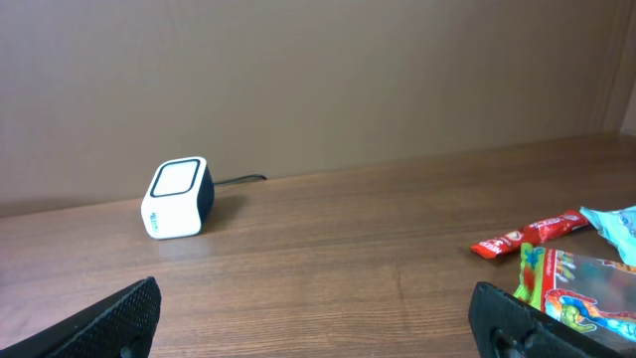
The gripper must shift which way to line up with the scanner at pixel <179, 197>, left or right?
The scanner at pixel <179, 197>? left.
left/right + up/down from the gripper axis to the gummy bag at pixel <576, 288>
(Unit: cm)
You'd move 22 centimeters right and 12 centimeters down.
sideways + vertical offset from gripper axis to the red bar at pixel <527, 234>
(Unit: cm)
Go 24 centimeters right and 14 centimeters down.
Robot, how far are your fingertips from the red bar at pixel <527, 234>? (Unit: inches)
It measures 14 inches.
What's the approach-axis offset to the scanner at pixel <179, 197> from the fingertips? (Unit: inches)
The scanner at pixel <179, 197> is 14 inches ahead.
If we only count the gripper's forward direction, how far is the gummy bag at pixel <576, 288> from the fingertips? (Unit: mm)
Close to 135 millimeters.
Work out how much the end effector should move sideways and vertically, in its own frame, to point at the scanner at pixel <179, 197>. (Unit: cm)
Move 21 centimeters left and 16 centimeters down.
